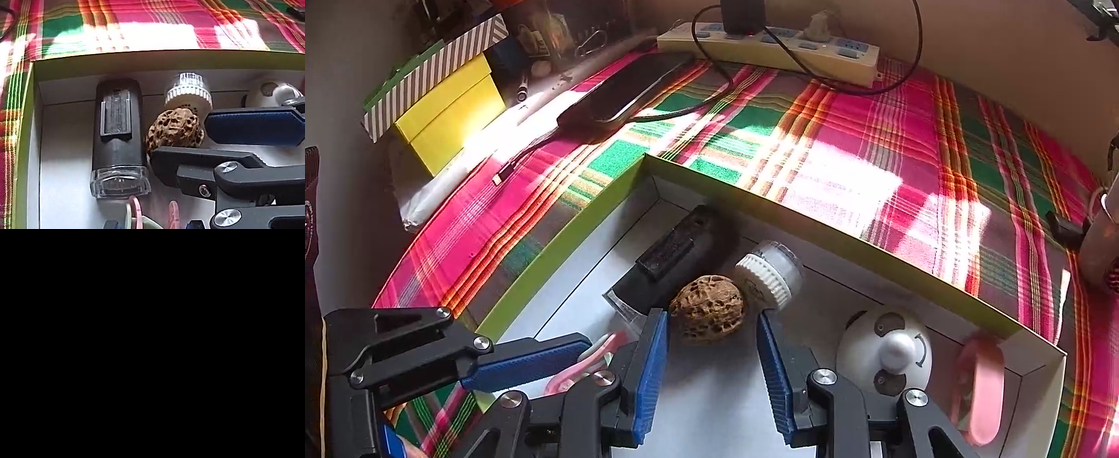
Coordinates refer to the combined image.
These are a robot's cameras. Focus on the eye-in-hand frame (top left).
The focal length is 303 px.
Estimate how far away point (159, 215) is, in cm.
14.3
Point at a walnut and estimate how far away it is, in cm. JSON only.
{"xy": [172, 127], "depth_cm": 14.2}
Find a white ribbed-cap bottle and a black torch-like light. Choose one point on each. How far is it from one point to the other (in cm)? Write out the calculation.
White ribbed-cap bottle: at (188, 92), depth ≈ 15.7 cm
Black torch-like light: at (118, 134), depth ≈ 14.1 cm
Gap in the image plane ≈ 4.2 cm
Depth gap = 15.7 - 14.1 = 1.6 cm
Distance = √(gap in the image plane² + depth gap²) = √(4.2² + 1.6²) = 4.5 cm
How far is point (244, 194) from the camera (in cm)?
8.4
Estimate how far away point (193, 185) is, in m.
0.11
